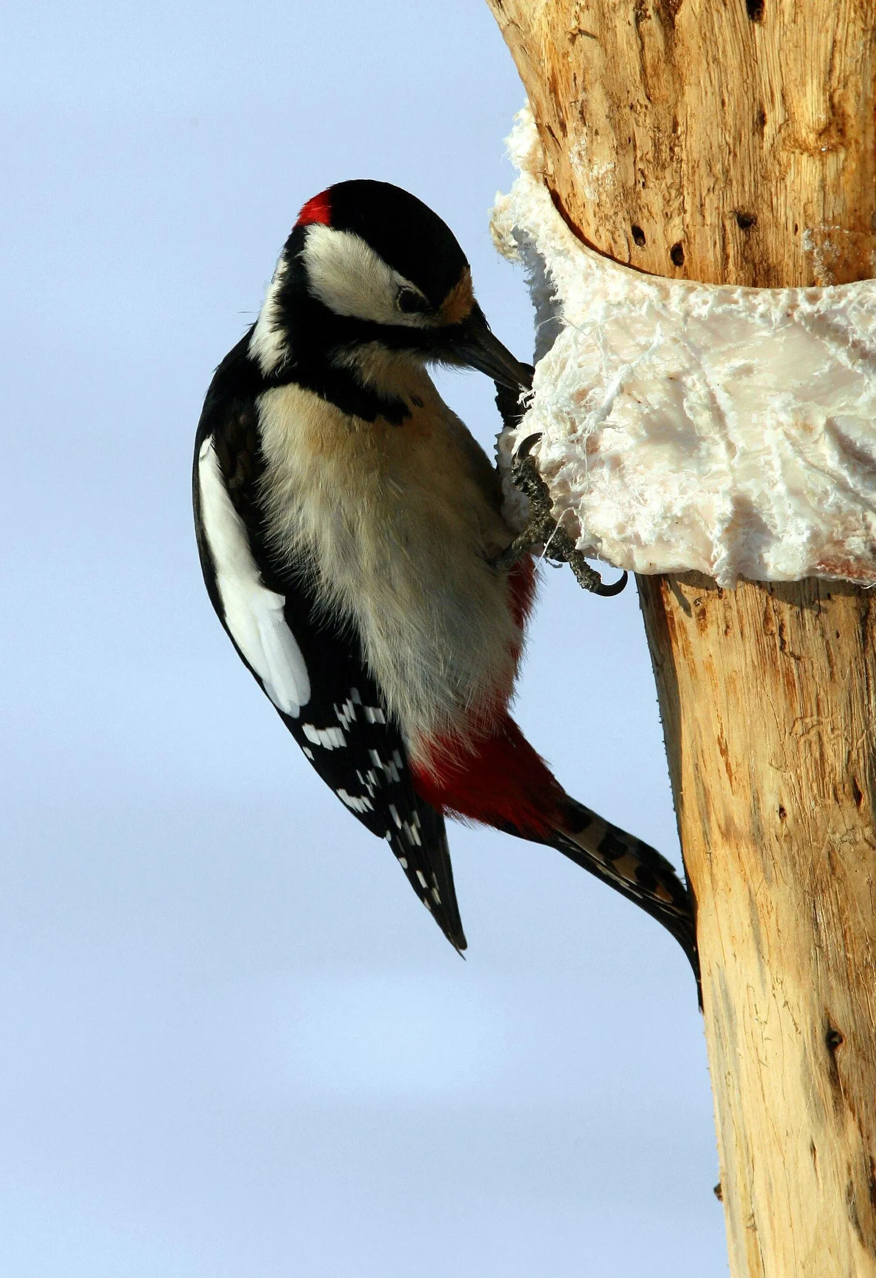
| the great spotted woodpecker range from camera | 42.7cm |
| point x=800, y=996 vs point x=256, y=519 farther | Point x=256, y=519 |
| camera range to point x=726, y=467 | 33.5cm |
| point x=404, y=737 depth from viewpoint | 45.7cm |
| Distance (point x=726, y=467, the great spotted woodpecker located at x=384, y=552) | 11.1cm |
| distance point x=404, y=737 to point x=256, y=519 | 6.2cm |
